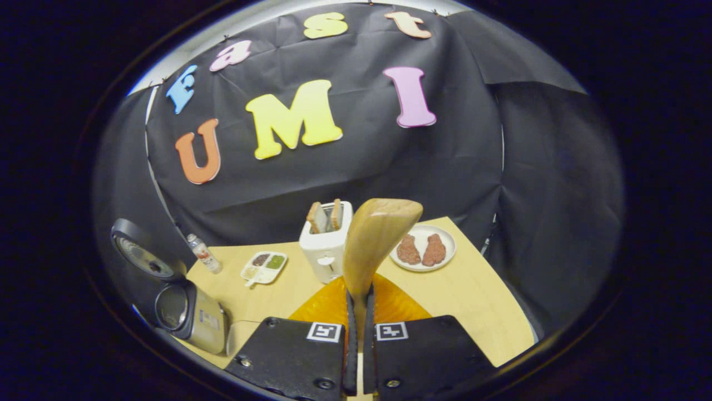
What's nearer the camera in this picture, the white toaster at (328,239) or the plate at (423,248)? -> white toaster
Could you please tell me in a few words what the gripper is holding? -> A wooden utensil
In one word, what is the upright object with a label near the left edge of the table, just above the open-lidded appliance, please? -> Bottle
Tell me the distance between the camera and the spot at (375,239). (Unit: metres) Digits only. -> 0.088
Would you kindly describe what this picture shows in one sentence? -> A gripper holds a wooden utensil over a table with a toaster holding bread, a plate of brown food, a divided dish, a bottle and an open-lidded appliance, in front of a black backdrop with colourful letters spelling "Fast UMI".
